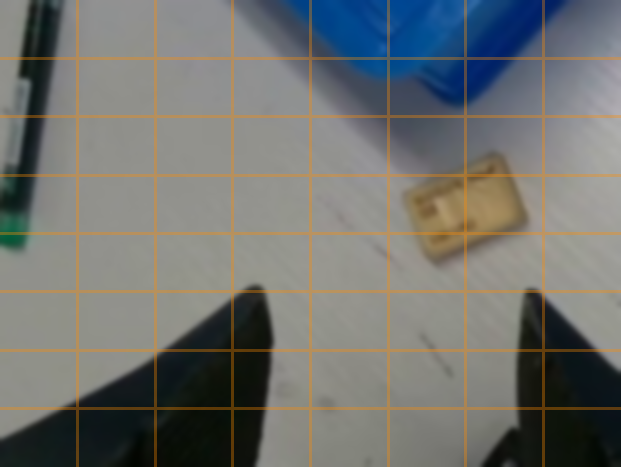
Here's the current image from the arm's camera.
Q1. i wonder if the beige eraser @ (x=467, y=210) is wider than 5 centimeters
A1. no

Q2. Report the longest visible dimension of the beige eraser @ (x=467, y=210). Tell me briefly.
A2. The maximum extent of the beige eraser @ (x=467, y=210) is roughly 3.3 centimeters.

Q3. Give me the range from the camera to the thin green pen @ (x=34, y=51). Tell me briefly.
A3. The distance between the lens and the thin green pen @ (x=34, y=51) is 32.5 centimeters.

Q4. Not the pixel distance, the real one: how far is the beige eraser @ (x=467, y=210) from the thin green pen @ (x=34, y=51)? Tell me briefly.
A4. The distance from the beige eraser @ (x=467, y=210) to the thin green pen @ (x=34, y=51) is 16.6 centimeters.

